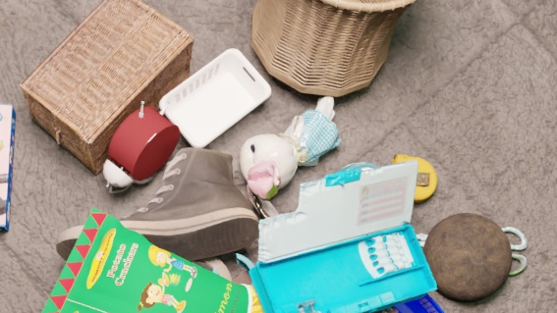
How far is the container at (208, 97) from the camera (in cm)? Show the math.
Edge pixels: (178, 127), (255, 67)
Real size parallel to the image plane: about 12.6 cm
Size in the image = sqrt((255 - 178)^2 + (127 - 67)^2) = 98 px
Focal length: about 900 px
Depth = focal length * real size / size in the image = 900 * 12.6 / 98 = 115.7 cm
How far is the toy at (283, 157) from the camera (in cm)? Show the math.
Edge pixels: (334, 99), (247, 187)
Real size parallel to the image plane: about 15.9 cm
Size in the image = sqrt((334 - 247)^2 + (187 - 99)^2) = 124 px
Depth = focal length * real size / size in the image = 900 * 15.9 / 124 = 115.4 cm
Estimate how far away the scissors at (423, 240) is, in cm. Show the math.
Edge pixels: (419, 234), (524, 271)
Real size parallel to the image plane: about 15.1 cm
Size in the image = sqrt((524 - 419)^2 + (271 - 234)^2) = 111 px
Depth = focal length * real size / size in the image = 900 * 15.1 / 111 = 122.4 cm
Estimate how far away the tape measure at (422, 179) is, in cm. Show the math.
Edge pixels: (396, 154), (423, 202)
Real size parallel to the image plane: about 7.4 cm
Size in the image = sqrt((423 - 396)^2 + (202 - 154)^2) = 55 px
Depth = focal length * real size / size in the image = 900 * 7.4 / 55 = 121.1 cm
